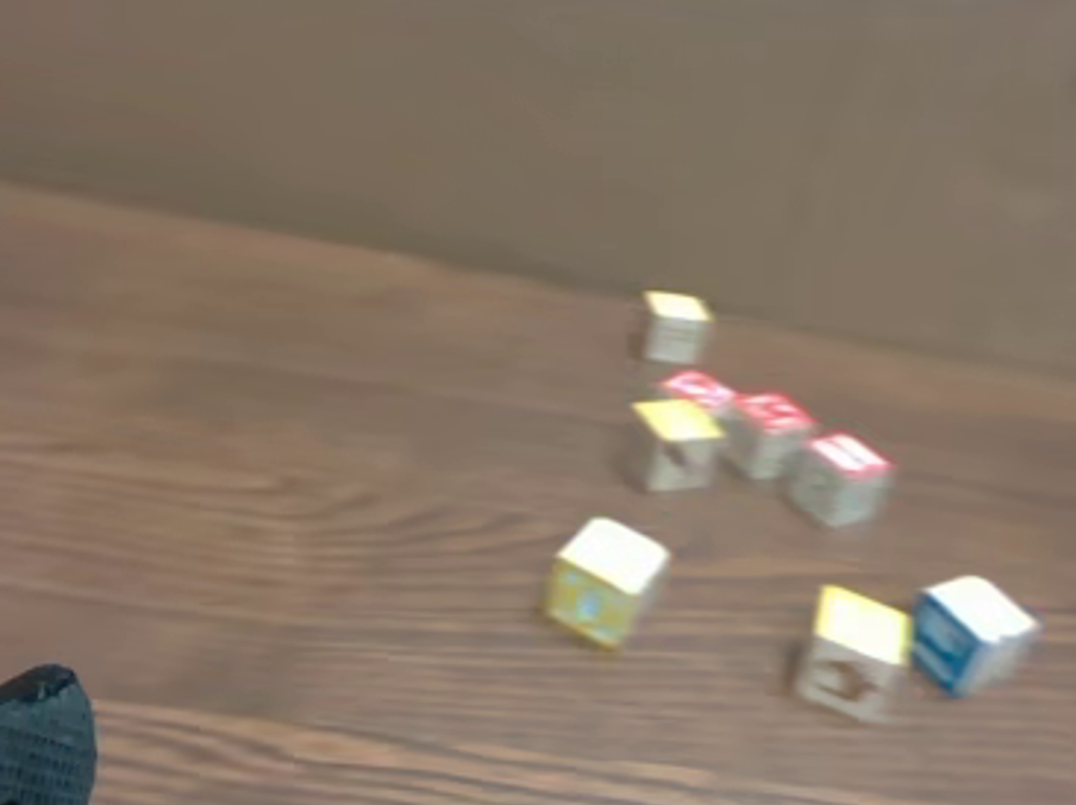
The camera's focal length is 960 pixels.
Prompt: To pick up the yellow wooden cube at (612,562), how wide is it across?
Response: 1.3 inches

